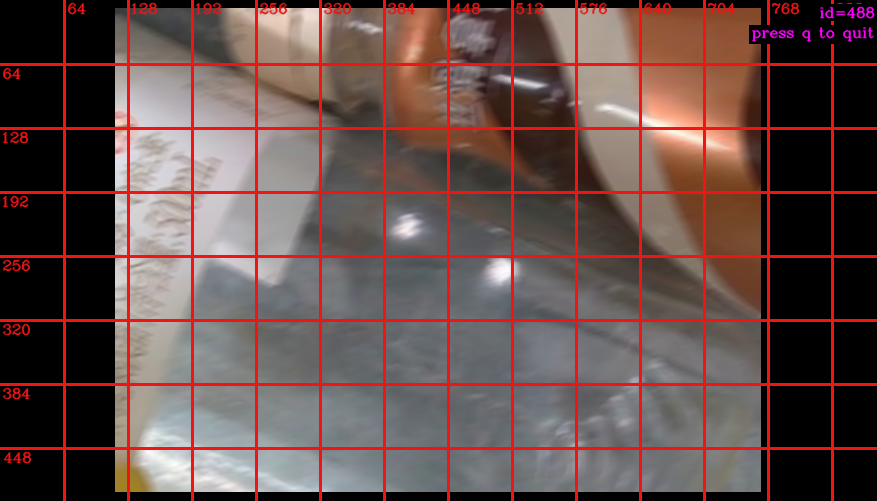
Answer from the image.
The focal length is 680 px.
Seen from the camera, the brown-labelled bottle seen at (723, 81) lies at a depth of 0.079 metres.
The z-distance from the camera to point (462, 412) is 0.136 metres.
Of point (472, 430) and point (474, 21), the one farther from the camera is point (472, 430).
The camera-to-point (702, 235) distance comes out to 0.088 metres.
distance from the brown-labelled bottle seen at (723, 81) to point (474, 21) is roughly 0.032 metres
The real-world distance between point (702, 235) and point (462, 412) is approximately 0.066 metres.
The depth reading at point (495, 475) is 0.137 metres.
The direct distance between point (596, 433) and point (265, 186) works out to 0.082 metres.
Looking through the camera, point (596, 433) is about 0.136 metres away.
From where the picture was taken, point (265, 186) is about 0.096 metres away.
